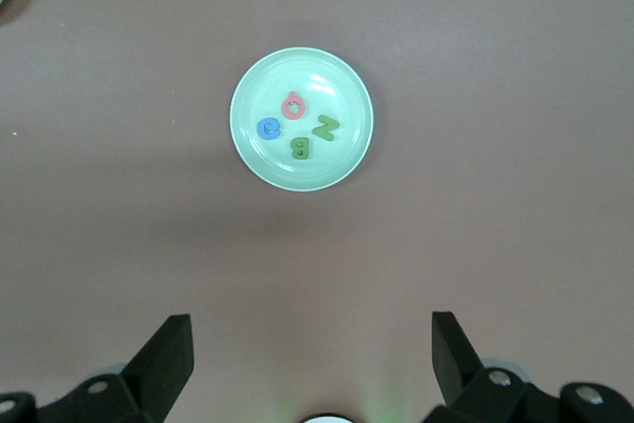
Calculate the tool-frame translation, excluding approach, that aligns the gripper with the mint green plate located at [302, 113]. Left by 1.5 in and up by 3.7 in.
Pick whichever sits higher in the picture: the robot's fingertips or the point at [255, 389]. The robot's fingertips.
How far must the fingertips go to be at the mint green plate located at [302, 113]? 17.5 in.
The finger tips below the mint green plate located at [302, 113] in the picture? Yes.
